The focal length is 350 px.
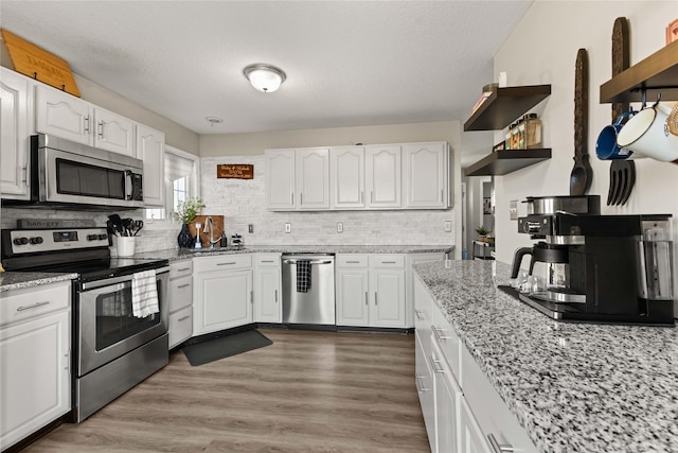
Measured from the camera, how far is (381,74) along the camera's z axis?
3.04 meters

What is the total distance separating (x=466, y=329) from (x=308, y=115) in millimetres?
3593

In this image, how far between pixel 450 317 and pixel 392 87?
2734 mm

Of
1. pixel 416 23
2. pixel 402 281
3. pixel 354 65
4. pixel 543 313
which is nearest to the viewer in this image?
pixel 543 313

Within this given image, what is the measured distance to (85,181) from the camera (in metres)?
2.57

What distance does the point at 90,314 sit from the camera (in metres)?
2.18

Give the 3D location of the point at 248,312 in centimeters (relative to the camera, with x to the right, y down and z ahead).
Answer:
(-104, 99, 400)

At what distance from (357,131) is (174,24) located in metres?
2.64

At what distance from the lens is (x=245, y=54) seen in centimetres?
267

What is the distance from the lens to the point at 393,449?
1836mm

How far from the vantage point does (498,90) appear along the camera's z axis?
175 cm

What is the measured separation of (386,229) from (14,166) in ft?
11.5

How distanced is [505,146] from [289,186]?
2.75 m

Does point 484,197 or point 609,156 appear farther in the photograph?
point 484,197

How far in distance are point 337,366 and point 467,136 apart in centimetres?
405

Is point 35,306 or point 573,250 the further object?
point 35,306

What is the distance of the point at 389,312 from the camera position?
382cm

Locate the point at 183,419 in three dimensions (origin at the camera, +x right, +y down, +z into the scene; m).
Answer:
(-0.96, 1.19, 2.15)

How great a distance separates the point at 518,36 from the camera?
7.36 feet

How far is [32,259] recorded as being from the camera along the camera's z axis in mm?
2352

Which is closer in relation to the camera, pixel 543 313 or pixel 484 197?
pixel 543 313

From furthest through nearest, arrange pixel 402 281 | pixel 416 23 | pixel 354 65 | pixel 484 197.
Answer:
1. pixel 484 197
2. pixel 402 281
3. pixel 354 65
4. pixel 416 23

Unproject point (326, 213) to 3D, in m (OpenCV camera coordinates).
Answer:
(-0.16, -0.17, 4.59)
